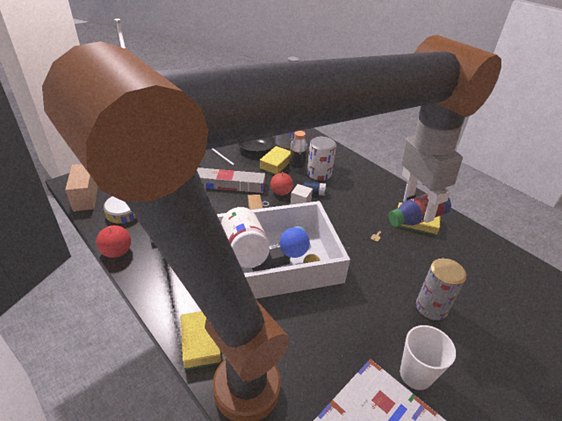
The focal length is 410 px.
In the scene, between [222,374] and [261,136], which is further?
[222,374]

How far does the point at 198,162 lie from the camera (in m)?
0.311

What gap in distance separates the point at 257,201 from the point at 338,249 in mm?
289

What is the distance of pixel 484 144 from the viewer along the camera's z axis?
2550 mm

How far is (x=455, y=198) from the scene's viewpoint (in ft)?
7.909

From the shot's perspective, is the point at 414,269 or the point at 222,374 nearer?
the point at 222,374

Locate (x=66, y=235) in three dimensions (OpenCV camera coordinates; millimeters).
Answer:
(-1058, 123, 2022)

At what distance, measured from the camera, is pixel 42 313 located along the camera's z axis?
1.675 m

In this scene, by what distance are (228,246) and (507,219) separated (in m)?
2.275

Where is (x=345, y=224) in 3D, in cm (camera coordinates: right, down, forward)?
(16.7, 3.7, 105.9)

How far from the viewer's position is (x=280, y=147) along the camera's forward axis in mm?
1263

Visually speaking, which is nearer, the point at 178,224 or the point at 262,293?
the point at 178,224

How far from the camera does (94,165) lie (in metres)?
0.259

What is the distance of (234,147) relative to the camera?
131.8 cm

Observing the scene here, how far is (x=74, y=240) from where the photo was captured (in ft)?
6.553

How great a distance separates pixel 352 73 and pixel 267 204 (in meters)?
0.696

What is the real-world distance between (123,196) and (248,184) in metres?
0.846

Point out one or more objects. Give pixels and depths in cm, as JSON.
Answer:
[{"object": "can", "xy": [440, 288], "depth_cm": 78.5}, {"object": "bottle", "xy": [415, 210], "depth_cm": 73.8}, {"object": "sponge", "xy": [275, 160], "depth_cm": 120.1}]
